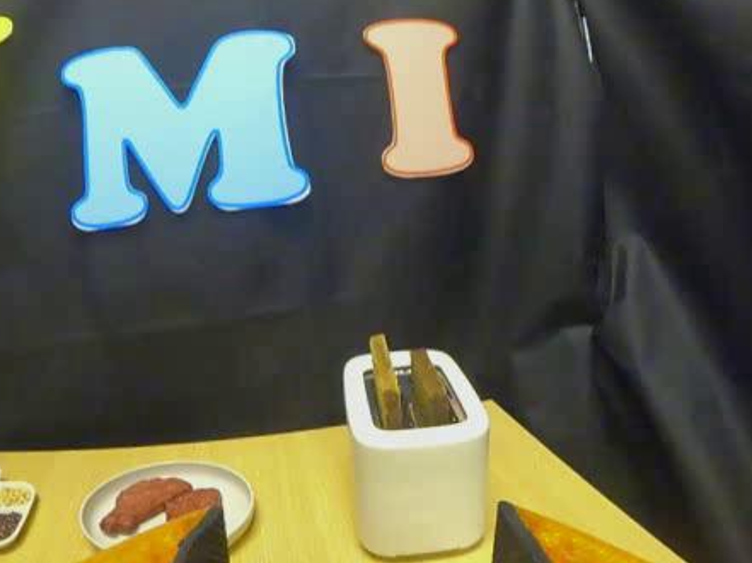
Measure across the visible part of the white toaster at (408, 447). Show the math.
Physical size ≈ 10.5 cm
Edge pixels: (352, 453), (488, 439)
Size in pixels = √((488 − 352)² + (453 − 439)²) = 137 px
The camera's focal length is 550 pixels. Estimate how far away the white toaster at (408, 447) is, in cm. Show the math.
Depth = focal length × physical size / size in pixels = 550 × 10.5 / 137 = 42.2 cm
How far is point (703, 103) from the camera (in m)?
0.71
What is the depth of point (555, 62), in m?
0.95
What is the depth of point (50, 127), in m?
0.72
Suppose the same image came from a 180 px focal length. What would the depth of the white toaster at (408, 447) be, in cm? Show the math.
Depth = focal length × physical size / size in pixels = 180 × 10.5 / 137 = 13.8 cm
